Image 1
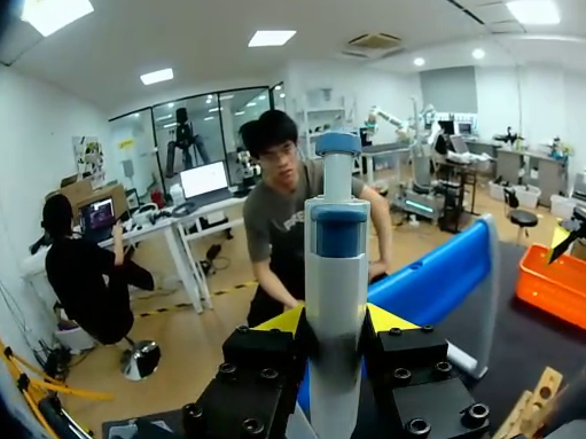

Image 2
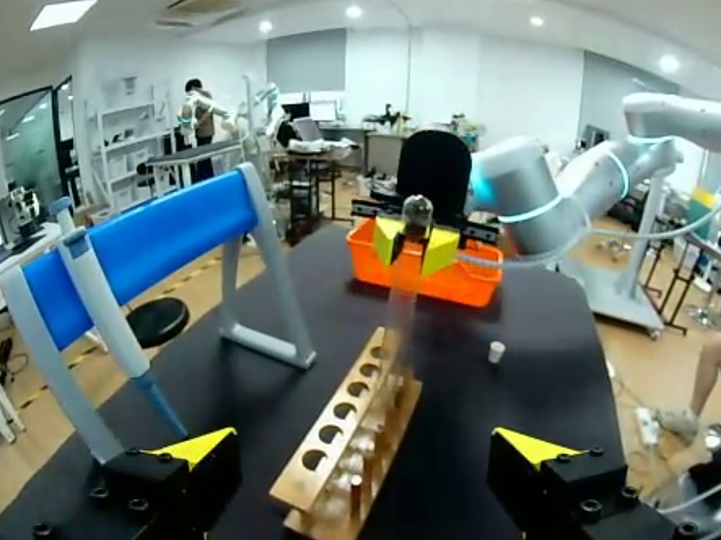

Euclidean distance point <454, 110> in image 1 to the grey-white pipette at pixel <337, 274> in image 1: 6.2 m
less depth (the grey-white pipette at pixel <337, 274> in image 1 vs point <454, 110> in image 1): the grey-white pipette at pixel <337, 274> in image 1
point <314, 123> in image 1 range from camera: 4.5 m
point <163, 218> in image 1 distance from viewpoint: 1.4 m
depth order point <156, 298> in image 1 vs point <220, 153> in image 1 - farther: point <220, 153> in image 1
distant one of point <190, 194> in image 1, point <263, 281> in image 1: point <190, 194> in image 1
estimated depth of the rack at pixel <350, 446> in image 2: 0.3 m
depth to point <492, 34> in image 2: 3.9 m
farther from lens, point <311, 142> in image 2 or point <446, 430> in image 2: point <311, 142> in image 2
